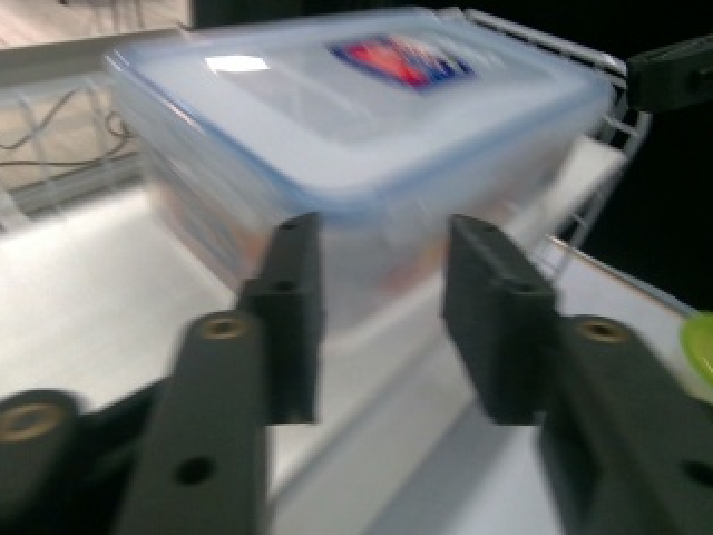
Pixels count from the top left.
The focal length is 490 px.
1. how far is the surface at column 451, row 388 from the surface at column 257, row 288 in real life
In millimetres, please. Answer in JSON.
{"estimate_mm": 345}
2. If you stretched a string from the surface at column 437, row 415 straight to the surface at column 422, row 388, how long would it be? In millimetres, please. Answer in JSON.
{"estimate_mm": 26}
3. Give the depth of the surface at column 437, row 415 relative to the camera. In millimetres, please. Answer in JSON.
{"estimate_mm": 378}
